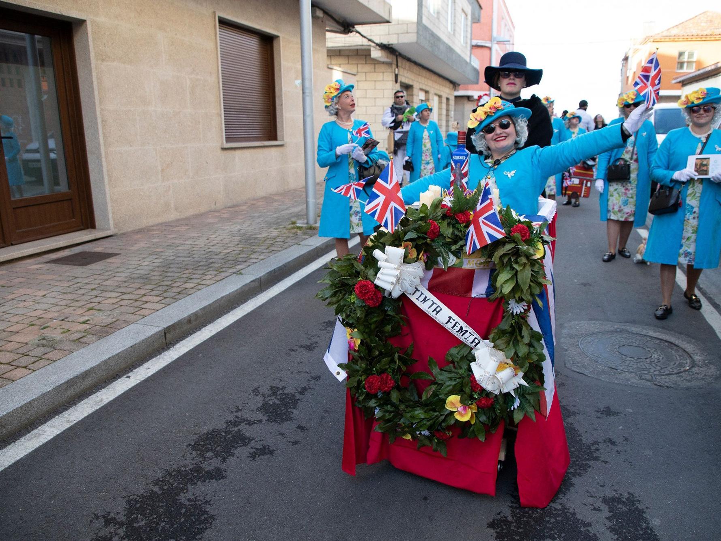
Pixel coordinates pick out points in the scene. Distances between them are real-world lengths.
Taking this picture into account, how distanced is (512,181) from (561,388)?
157cm

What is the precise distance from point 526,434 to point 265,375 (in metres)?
2.14

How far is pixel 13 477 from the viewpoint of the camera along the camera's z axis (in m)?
3.03

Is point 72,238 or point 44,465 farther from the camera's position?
point 72,238

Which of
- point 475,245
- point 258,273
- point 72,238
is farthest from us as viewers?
point 72,238

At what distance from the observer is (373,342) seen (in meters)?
2.77

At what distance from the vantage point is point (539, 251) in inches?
97.6

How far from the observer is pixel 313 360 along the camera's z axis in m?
4.52

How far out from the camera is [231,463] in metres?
3.14

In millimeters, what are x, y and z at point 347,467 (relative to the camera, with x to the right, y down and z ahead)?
(-64, 1005, 2963)

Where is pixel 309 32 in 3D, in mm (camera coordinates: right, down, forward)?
(-796, -3702, 9035)

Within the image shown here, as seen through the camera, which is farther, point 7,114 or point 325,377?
point 7,114

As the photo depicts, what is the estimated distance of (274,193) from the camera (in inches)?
526

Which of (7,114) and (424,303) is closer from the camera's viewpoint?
(424,303)

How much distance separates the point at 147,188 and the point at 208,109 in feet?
7.72

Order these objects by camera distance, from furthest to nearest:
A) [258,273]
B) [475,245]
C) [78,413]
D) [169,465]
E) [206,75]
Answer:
1. [206,75]
2. [258,273]
3. [78,413]
4. [169,465]
5. [475,245]

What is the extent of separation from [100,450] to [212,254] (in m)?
4.23

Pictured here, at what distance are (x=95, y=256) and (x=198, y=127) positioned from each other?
4038mm

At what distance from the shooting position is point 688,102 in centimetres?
509

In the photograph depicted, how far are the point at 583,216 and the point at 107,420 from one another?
9774mm

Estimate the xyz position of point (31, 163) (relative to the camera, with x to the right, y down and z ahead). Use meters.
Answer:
(-4.26, -1.39, 7.62)

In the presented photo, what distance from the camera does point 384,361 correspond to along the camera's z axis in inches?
109

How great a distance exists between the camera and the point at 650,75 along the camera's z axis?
10.2 feet
